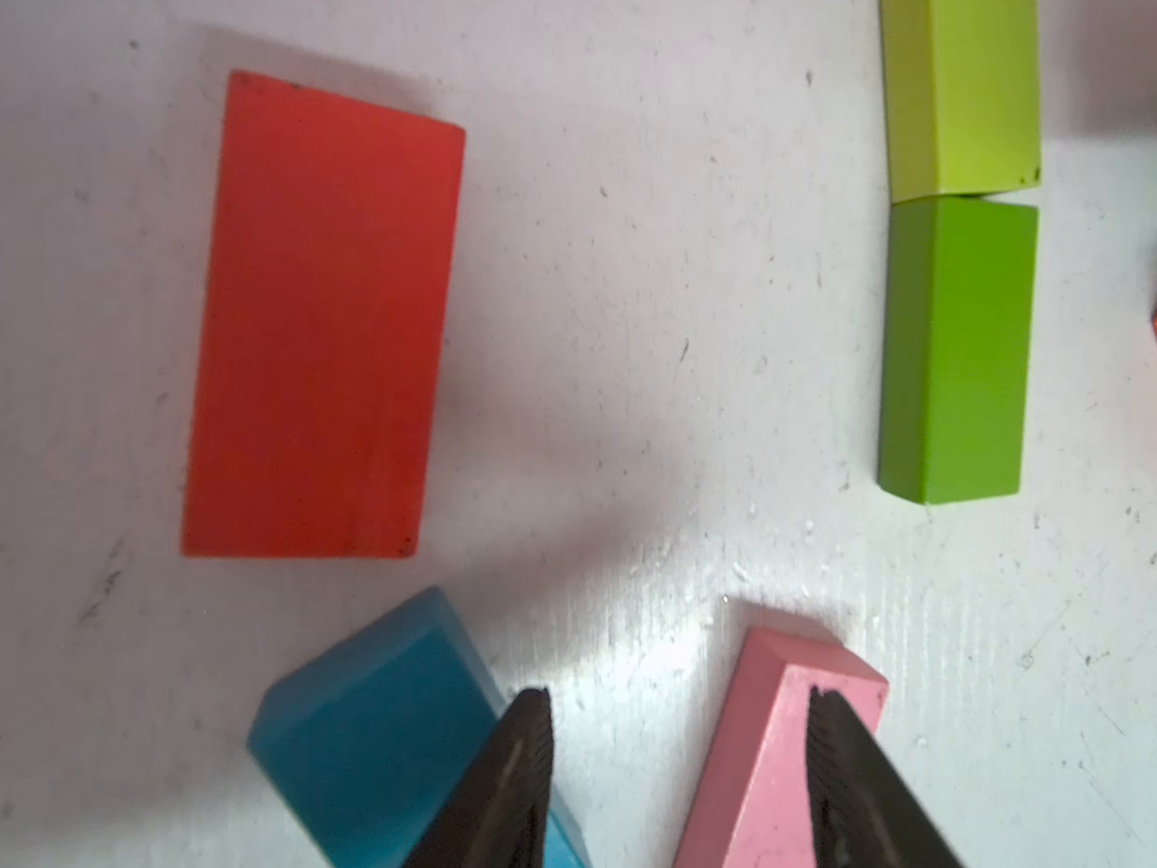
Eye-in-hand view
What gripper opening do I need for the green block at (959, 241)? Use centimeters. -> 3.1
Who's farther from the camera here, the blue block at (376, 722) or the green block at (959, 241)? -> green block
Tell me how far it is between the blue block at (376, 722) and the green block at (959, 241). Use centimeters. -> 13.2
